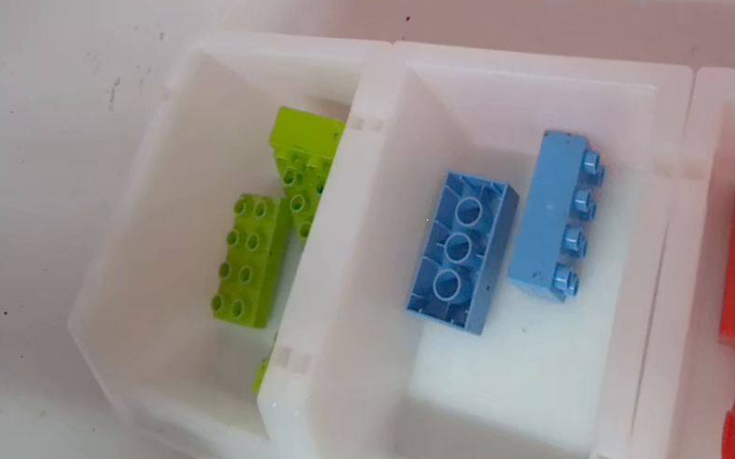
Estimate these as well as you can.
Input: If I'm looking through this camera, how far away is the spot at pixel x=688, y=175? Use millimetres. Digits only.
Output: 184
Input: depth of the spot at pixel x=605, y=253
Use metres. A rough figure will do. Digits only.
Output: 0.26
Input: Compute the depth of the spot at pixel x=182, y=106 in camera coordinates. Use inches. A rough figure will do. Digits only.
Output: 13
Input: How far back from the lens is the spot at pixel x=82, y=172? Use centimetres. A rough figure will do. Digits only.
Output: 46
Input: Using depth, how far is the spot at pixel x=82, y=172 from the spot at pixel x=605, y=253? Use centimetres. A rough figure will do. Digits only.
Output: 36
